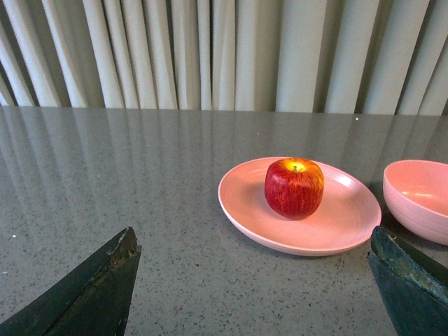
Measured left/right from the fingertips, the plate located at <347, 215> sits 14.5 centimetres to the right.
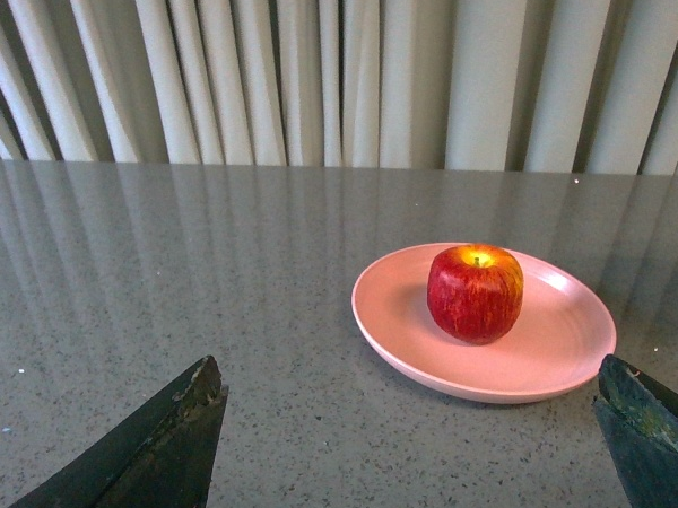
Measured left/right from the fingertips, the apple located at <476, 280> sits 6.9 centimetres to the right.
